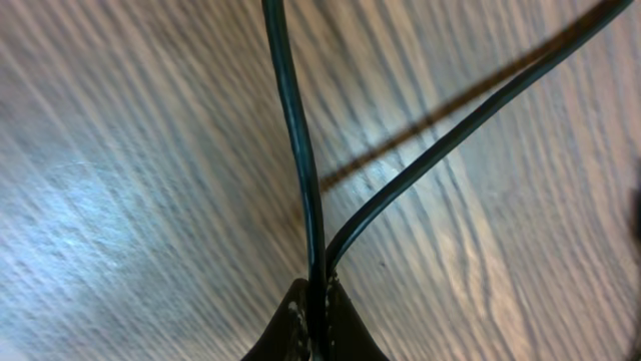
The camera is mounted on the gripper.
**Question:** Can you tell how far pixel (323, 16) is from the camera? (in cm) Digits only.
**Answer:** 9.4

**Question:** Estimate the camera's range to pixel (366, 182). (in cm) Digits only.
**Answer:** 10.9

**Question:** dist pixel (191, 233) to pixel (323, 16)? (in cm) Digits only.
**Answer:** 7.8

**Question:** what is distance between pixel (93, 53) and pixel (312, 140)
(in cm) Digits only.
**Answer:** 6.5

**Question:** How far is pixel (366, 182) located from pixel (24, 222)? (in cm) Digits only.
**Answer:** 10.6

